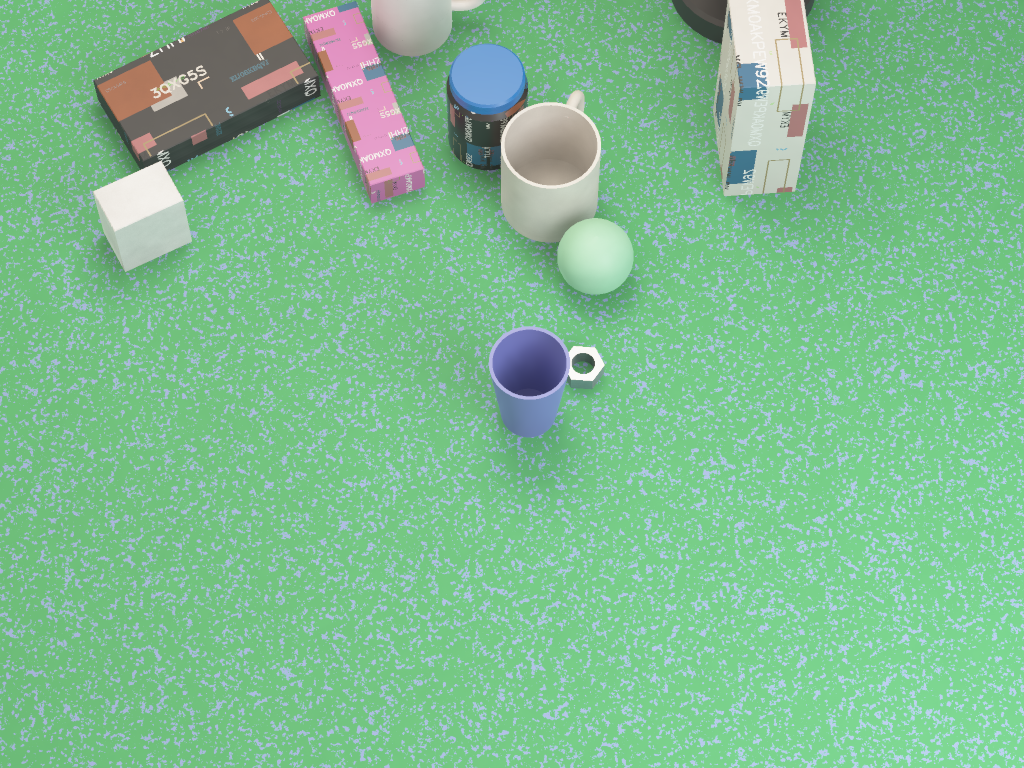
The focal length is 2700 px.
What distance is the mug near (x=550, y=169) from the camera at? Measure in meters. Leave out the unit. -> 2.42
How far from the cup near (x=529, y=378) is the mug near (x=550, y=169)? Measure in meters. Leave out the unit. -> 0.22
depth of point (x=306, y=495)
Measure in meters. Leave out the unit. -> 2.29
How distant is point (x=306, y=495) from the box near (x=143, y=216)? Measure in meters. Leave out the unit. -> 0.28
